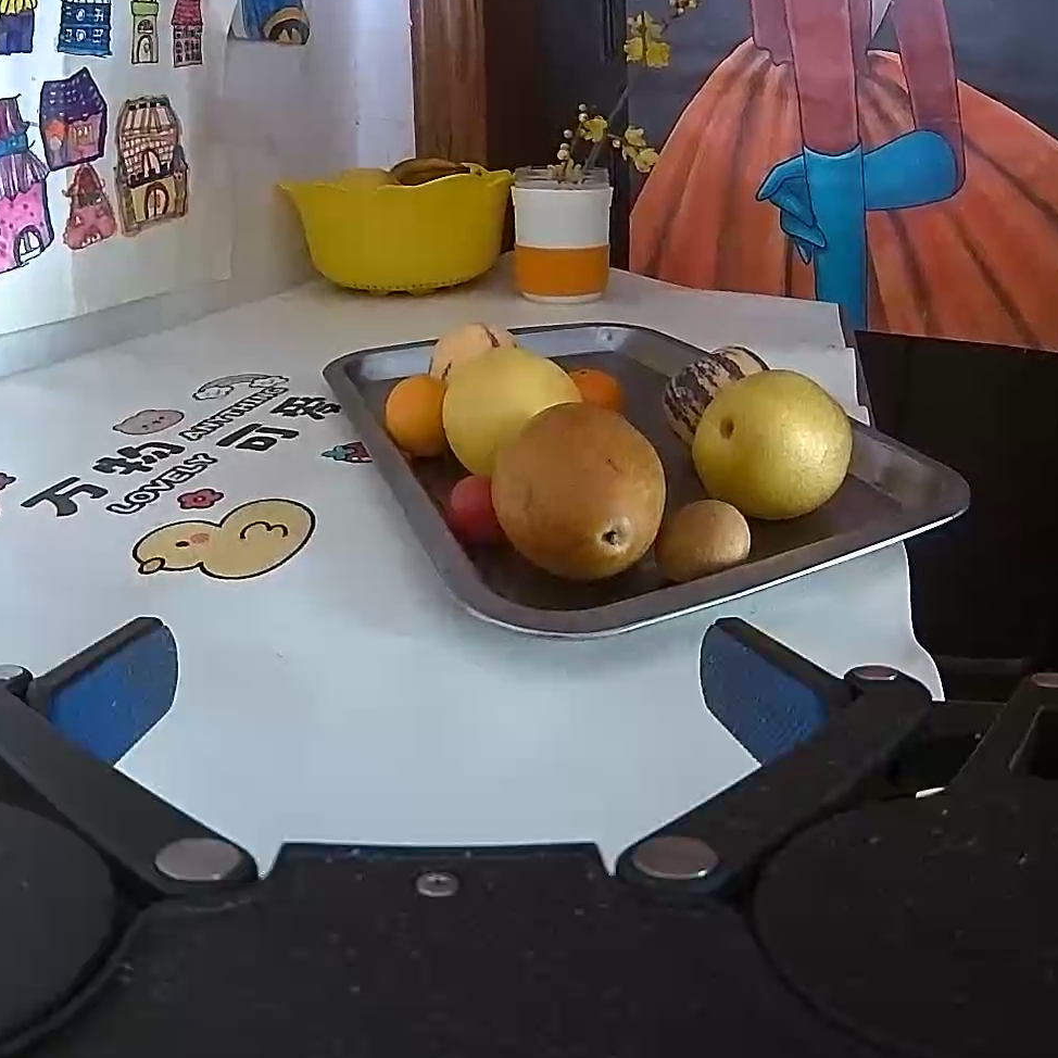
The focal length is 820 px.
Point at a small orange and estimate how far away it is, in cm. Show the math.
Pixel: (416, 415)
Opposite edges: (413, 376), (416, 458)
Apparent size = sqrt((416 - 413)**2 + (458 - 376)**2) = 82 px
True size ~ 3.5 cm
Depth = focal length * true size / apparent size = 820 * 3.5 / 82 = 35.0 cm
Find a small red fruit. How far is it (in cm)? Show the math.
Pixel: (470, 509)
Opposite edges: (462, 479), (479, 544)
Apparent size = sqrt((479 - 462)**2 + (544 - 479)**2) = 67 px
True size ~ 2.3 cm
Depth = focal length * true size / apparent size = 820 * 2.3 / 67 = 28.1 cm
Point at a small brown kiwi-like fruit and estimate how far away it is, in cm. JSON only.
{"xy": [702, 540], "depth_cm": 23.0}
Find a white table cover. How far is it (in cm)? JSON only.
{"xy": [322, 725], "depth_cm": 19.1}
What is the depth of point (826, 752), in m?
0.068
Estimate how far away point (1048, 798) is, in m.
0.052
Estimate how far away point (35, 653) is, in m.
0.215
